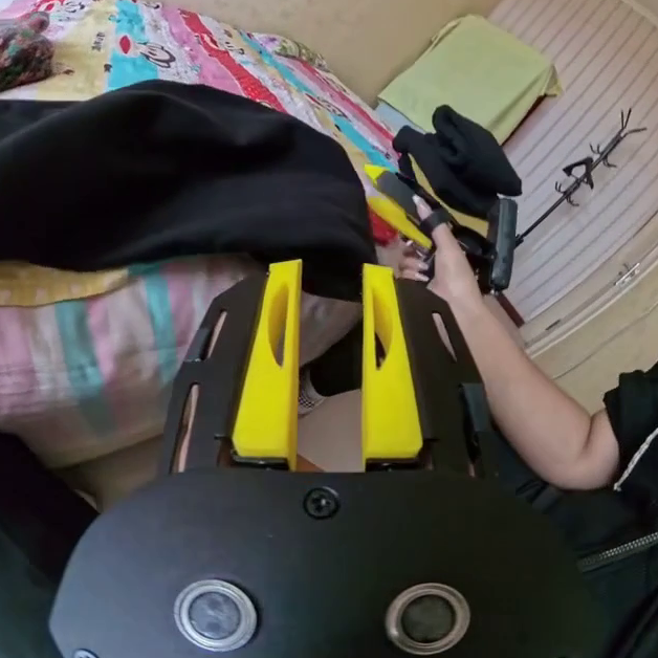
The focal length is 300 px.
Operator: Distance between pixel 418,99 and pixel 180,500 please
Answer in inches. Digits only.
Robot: 102.4
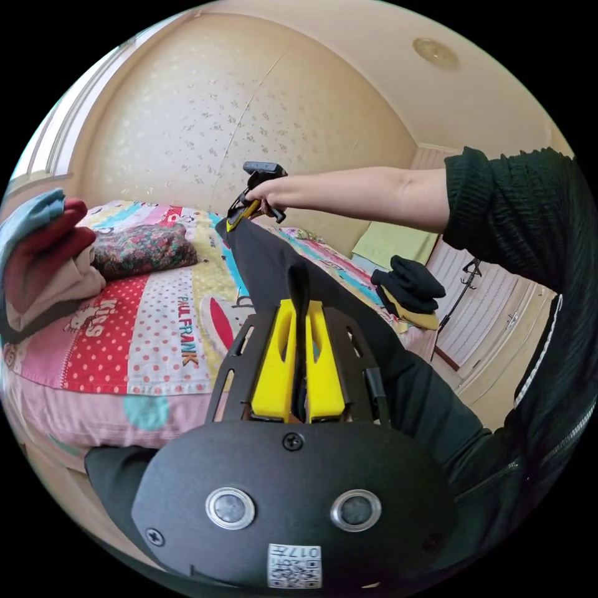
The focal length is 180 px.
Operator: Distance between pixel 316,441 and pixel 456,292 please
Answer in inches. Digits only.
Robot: 113.9
